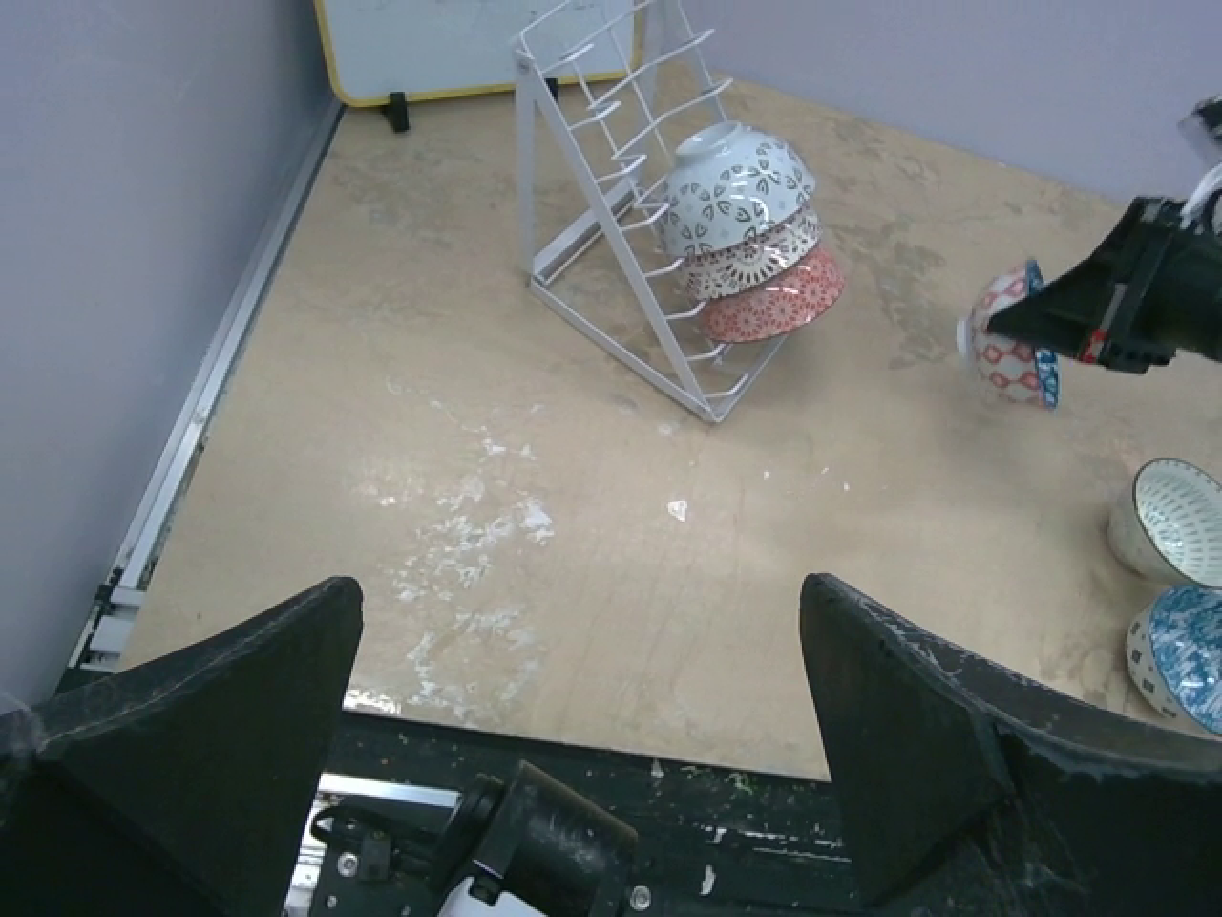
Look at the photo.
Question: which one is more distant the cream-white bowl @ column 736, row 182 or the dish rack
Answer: the dish rack

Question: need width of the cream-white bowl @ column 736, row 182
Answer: 10 cm

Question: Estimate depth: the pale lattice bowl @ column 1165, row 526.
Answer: 65 cm

